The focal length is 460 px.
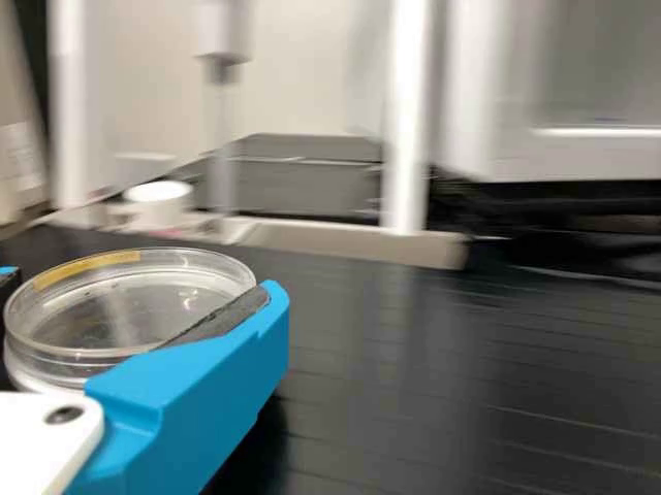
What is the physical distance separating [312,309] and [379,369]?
0.188 feet

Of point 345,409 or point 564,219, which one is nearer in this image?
point 345,409

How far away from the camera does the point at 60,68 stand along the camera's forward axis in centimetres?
35.6

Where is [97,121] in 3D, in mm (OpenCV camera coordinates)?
(-189, -102, 380)

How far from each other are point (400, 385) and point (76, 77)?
0.336 m

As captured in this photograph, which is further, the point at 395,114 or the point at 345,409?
the point at 395,114

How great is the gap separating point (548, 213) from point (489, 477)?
252 mm

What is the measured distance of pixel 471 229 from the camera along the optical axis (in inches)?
14.27

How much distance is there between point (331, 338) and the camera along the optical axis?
0.211m

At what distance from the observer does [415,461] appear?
0.147 m

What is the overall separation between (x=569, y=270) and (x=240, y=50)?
10.26 inches

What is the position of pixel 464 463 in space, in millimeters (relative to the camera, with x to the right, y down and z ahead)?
(42, 68, 147)

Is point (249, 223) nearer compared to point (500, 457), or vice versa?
point (500, 457)

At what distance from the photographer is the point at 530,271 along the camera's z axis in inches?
11.16

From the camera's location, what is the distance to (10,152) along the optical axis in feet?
1.120

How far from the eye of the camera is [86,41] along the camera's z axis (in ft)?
1.182

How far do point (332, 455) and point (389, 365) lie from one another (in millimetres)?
53

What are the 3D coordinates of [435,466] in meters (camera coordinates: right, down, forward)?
(0.033, 0.068, 0.145)

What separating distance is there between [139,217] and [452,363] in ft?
0.831

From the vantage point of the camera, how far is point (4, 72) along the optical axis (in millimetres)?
334

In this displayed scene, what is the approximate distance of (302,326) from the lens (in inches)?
8.71
